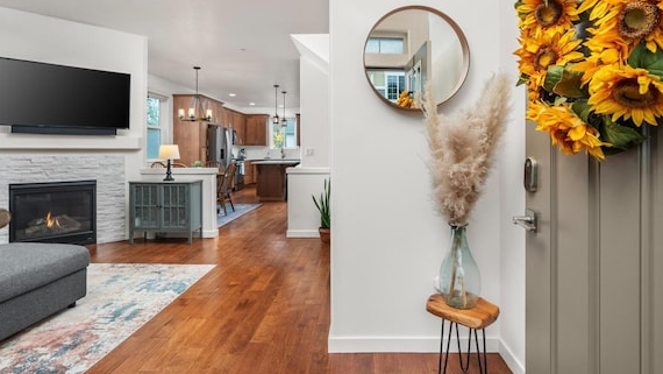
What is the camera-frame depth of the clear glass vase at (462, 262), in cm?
161.8
